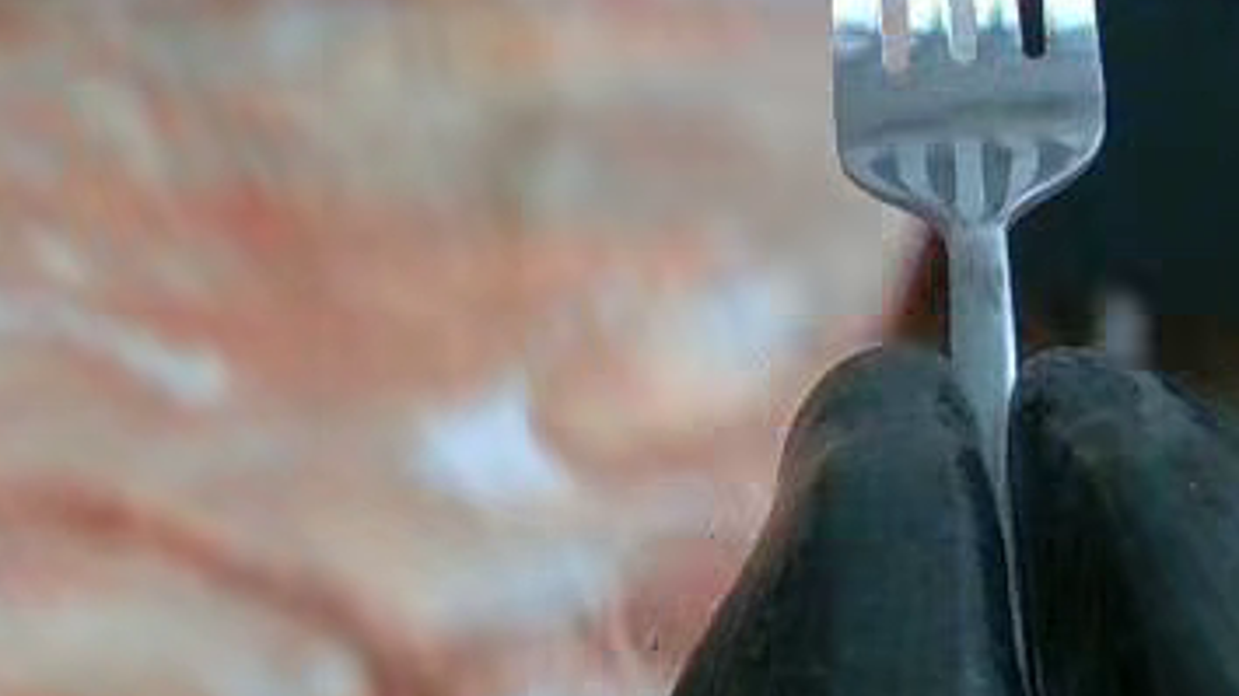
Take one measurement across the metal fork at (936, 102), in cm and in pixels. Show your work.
Actual span ≈ 2.3 cm
Edge pixels: (834, 113), (1102, 85)
Span in the image = √((1102 - 834)² + (113 - 85)²) = 269 px
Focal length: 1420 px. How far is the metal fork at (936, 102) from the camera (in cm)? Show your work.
Distance = focal length · actual span / span in the image = 1420 · 2.3 / 269 = 12.1 cm
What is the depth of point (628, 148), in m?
0.408
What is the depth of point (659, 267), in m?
0.353
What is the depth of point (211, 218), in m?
0.351
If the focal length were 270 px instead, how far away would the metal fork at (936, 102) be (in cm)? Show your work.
Distance = focal length · actual span / span in the image = 270 · 2.3 / 269 = 2.3 cm
